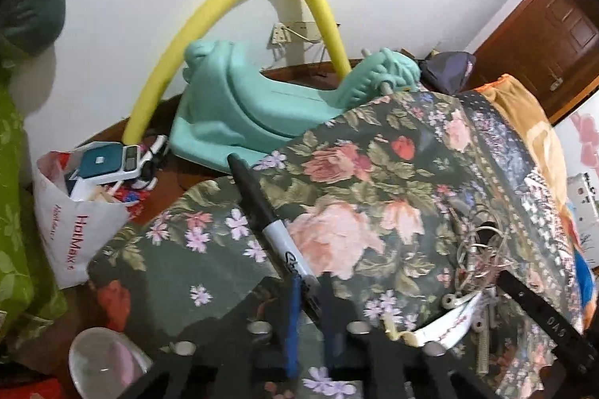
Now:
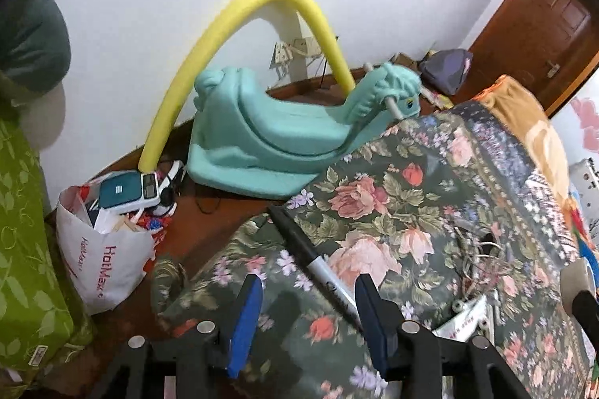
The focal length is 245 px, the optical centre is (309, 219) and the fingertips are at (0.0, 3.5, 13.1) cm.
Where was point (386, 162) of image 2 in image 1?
[374, 131]
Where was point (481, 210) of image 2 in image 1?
[478, 197]
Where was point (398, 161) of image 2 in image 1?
[388, 131]
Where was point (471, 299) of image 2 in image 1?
[464, 294]
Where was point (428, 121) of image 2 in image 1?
[424, 97]
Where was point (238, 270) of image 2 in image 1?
[176, 227]
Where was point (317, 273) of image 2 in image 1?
[274, 241]
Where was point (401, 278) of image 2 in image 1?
[384, 259]
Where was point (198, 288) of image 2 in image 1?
[129, 244]
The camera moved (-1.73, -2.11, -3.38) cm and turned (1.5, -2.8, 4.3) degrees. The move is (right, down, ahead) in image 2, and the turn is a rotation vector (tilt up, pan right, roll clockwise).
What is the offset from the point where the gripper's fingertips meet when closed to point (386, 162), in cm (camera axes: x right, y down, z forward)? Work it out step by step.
In image 1: (374, 131)
Lens distortion: too large to triangulate
Estimated depth ≈ 25.5 cm
Right of the camera ≈ 8.5 cm
Down from the camera ≈ -6.3 cm
Offset = (right, down, depth) - fingertips = (8.5, -6.3, 25.5) - (0.0, 3.5, 13.1) = (8.5, -9.8, 12.4) cm
Would closing now pinch that exact spot? no
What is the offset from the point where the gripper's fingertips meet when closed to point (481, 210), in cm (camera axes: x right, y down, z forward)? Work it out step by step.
In image 1: (478, 197)
Lens distortion: too large to triangulate
Estimated depth ≈ 24.5 cm
Right of the camera ≈ 21.0 cm
Down from the camera ≈ -1.1 cm
Offset = (right, down, depth) - fingertips = (21.0, -1.1, 24.5) - (0.0, 3.5, 13.1) = (21.0, -4.6, 11.4) cm
Would closing now pinch that exact spot? no
